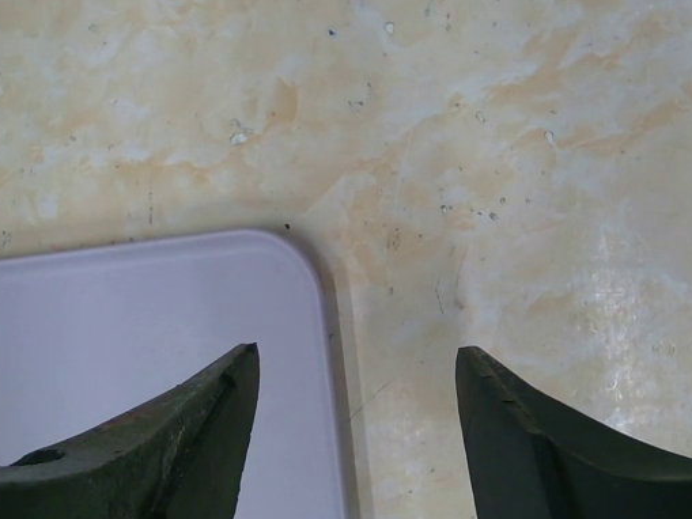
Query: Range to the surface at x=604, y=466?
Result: 6.5 cm
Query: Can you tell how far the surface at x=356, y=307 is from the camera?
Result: 23.8 cm
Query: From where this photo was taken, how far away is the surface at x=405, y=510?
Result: 23.1 cm
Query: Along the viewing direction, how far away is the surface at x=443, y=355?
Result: 22.8 cm
